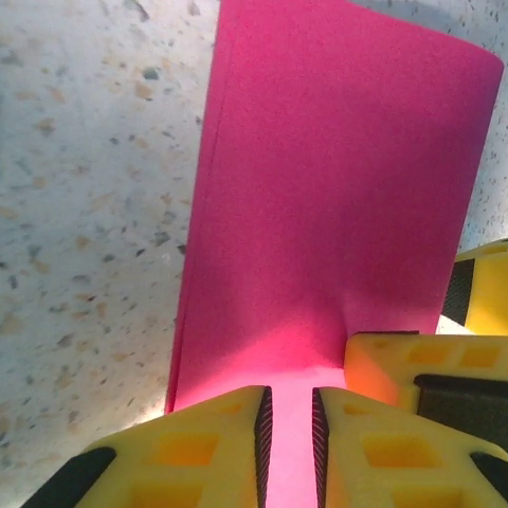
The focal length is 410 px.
The paper at (340, 191), relative to the gripper: left side or right side? Answer in a sentence.
=> The paper at (340, 191) lies to the gripper's right.
After a 2 cm push forward along its pointing axis, is the end effector still shy of the paper at (340, 191)? (yes/no)
=> Yes.
